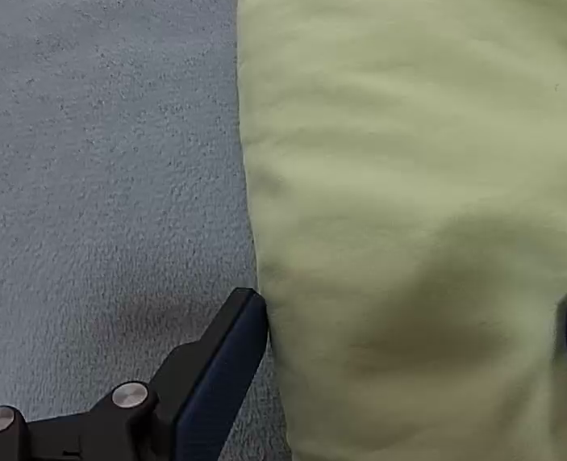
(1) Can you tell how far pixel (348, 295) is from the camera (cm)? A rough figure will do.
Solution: 10 cm
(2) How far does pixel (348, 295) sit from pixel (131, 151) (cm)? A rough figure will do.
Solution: 8 cm
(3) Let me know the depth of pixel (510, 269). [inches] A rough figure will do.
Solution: 4 in
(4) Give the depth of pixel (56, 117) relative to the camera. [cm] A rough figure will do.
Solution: 15 cm
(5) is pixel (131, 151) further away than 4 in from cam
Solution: yes
